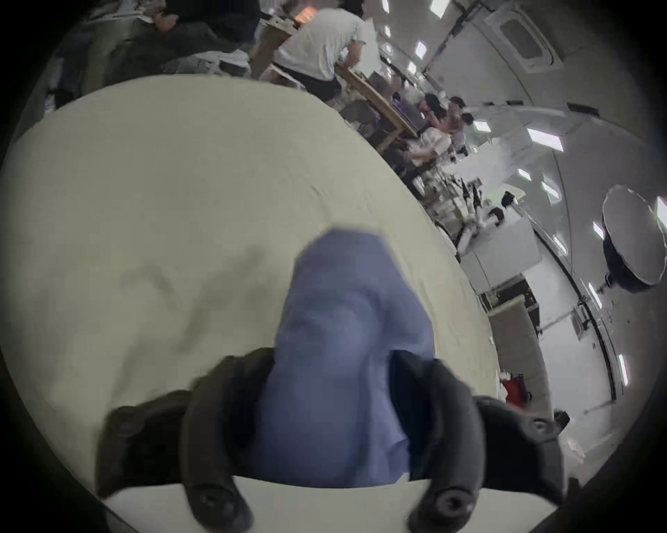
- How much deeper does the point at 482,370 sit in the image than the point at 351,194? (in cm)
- Approx. 18.2 cm
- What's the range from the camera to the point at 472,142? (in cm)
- Approx. 480.0 cm
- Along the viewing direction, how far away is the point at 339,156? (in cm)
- Approx. 45.3 cm
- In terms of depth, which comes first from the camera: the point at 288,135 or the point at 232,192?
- The point at 232,192
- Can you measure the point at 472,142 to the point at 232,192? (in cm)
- Approx. 790.8 cm
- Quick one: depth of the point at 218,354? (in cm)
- Approx. 10.2 cm
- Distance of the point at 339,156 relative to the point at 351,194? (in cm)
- Approx. 16.3 cm
